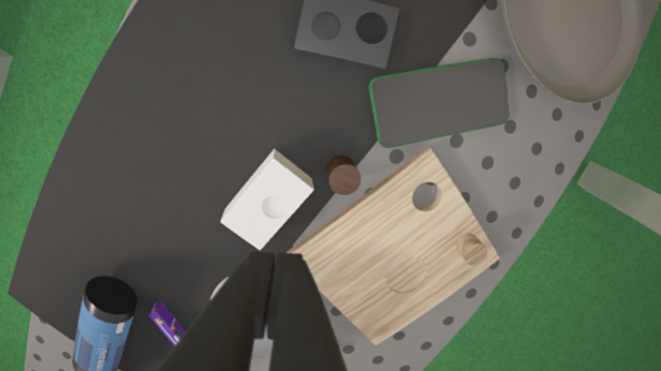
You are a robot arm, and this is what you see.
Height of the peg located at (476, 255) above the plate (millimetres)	26 mm
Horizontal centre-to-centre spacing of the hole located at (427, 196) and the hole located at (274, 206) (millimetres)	160 mm
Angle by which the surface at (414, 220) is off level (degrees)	0°
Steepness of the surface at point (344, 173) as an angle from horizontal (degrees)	0°
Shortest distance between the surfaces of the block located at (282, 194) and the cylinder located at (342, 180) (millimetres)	16 mm
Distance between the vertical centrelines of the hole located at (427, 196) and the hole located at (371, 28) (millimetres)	183 mm
